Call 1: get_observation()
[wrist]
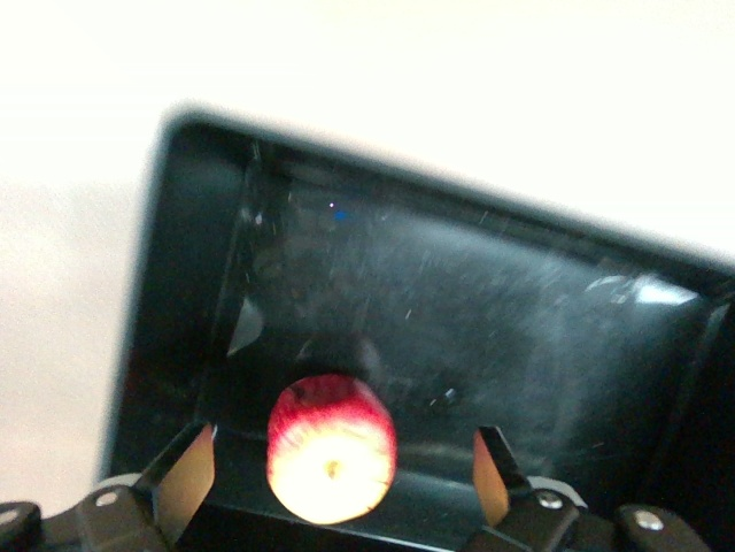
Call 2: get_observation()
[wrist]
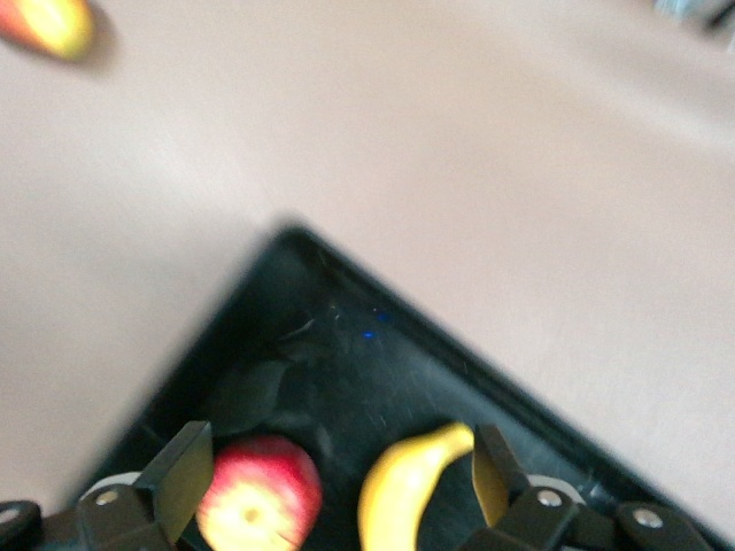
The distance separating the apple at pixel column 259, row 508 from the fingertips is 124 mm.
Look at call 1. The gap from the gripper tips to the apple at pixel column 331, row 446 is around 61 mm.
